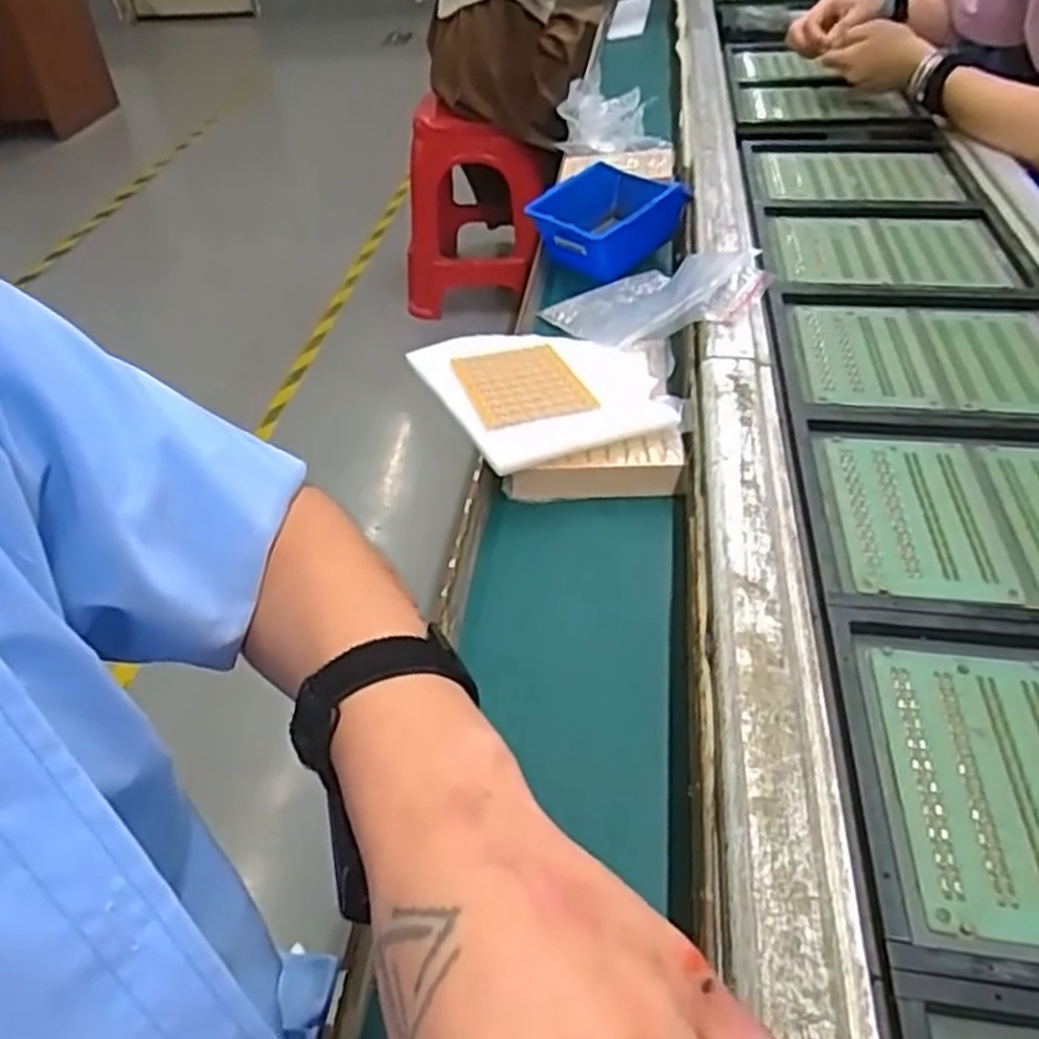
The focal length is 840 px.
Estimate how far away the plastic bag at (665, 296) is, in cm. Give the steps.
Opposite edges: (540, 316), (759, 253)
Real size ≈ 20.0 cm
Size in the image = √((759 - 540)² + (316 - 253)²) = 228 px
Distance = focal length · real size / size in the image = 840 · 20.0 / 228 = 73.7 cm
